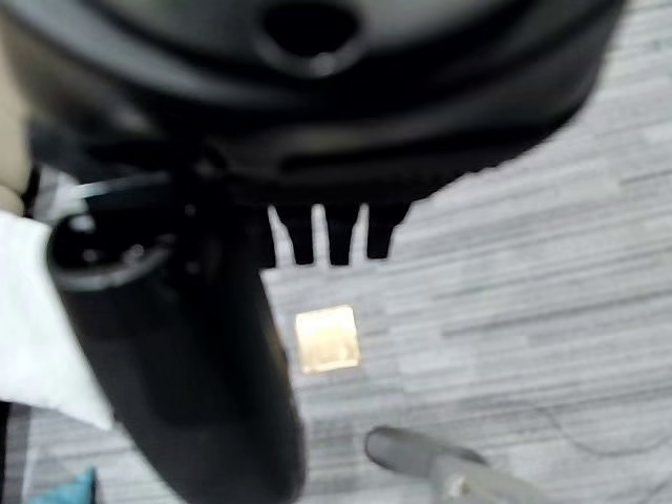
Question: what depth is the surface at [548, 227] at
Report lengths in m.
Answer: 0.637

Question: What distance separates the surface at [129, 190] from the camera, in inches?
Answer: 2.8

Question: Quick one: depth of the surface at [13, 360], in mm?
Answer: 540

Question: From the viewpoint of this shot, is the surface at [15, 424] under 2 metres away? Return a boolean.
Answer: true

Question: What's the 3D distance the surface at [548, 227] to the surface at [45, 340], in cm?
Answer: 96.8

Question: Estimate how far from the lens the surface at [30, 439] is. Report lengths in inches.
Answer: 27.2

